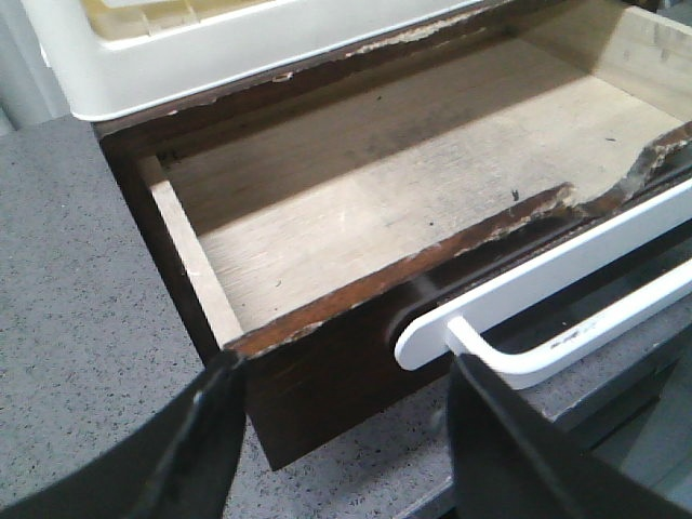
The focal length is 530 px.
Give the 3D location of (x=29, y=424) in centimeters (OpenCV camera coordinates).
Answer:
(-21.2, 12.5, 36.0)

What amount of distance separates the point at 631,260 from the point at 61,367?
0.38m

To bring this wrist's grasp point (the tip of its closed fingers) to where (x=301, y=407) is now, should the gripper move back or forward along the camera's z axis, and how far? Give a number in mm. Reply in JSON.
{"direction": "forward", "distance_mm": 68}

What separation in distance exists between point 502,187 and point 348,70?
0.12m

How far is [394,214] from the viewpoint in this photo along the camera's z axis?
1.000 ft

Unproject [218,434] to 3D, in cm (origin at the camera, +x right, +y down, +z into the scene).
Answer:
(-2.2, 3.4, 9.3)

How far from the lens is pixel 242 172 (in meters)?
0.34

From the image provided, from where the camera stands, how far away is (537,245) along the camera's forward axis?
203 millimetres

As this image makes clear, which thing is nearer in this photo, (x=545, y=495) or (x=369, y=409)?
(x=545, y=495)

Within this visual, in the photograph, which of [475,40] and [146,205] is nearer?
[146,205]

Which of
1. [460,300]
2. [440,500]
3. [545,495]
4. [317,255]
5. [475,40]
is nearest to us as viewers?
[545,495]

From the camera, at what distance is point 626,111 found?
35.3cm

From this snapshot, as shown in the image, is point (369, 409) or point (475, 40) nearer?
point (369, 409)

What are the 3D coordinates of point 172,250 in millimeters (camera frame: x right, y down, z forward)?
(-85, 6, 262)

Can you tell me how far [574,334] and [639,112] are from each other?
0.23 meters

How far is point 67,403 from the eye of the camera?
368 mm

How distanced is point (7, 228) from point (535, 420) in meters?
0.56

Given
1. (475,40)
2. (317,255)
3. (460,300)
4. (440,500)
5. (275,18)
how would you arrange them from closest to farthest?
(460,300) < (275,18) < (317,255) < (440,500) < (475,40)

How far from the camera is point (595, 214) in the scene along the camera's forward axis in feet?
0.69

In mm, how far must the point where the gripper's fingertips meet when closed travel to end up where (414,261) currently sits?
70

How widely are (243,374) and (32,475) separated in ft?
1.00

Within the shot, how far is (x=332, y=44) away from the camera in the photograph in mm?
254

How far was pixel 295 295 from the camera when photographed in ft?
0.88

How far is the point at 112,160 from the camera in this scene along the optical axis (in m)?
0.23

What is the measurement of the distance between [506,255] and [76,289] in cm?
38.2

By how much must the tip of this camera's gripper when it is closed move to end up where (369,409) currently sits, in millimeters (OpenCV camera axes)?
(9, 35, 95)

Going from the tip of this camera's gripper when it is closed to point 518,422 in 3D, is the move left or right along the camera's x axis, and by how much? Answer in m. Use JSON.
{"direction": "right", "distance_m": 0.027}
